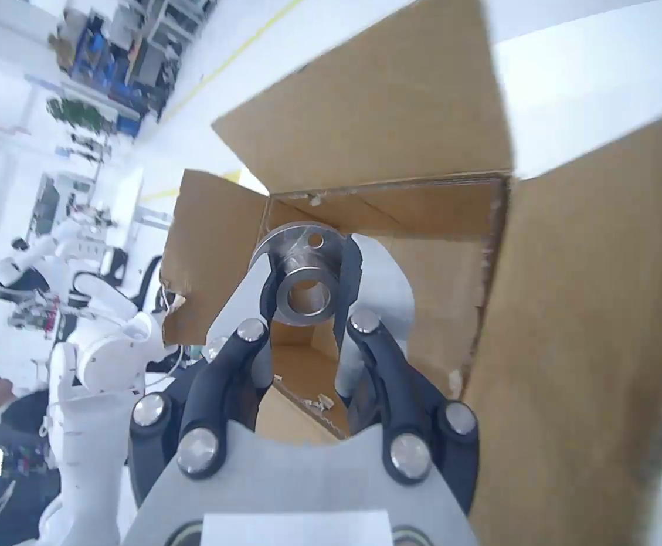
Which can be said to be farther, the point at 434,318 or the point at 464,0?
the point at 434,318

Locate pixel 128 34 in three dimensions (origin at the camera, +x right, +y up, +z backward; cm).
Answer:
(-309.2, 365.2, -367.5)

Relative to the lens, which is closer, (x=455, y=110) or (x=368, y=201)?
(x=455, y=110)

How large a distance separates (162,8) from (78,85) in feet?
7.17

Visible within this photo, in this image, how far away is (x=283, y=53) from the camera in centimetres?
194.9

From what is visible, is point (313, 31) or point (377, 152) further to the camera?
point (313, 31)

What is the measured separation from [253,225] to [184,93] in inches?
173.33

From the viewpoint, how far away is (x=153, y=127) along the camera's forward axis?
175.34 inches

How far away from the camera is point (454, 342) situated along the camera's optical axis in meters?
0.35

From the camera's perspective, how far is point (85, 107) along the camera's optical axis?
181.90 inches

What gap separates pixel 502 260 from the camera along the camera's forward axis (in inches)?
6.92

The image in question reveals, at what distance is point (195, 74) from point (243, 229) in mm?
4260

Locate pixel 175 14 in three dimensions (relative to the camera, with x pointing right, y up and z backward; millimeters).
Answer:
(-2269, 3775, -3551)

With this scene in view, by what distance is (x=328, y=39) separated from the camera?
5.289 ft

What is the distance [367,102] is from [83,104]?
23.146 ft

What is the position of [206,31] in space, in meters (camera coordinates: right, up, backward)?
(-1.689, 3.284, -3.412)

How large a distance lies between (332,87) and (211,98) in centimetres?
340.0

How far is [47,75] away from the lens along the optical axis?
12.446ft

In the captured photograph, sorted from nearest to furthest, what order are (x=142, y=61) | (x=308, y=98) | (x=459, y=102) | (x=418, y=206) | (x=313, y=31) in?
(x=459, y=102), (x=308, y=98), (x=418, y=206), (x=313, y=31), (x=142, y=61)

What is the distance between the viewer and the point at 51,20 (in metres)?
3.63

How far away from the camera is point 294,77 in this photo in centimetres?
20.2

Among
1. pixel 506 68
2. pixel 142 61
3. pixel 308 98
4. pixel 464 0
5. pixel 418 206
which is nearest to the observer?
pixel 464 0

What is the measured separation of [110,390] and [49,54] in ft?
21.87
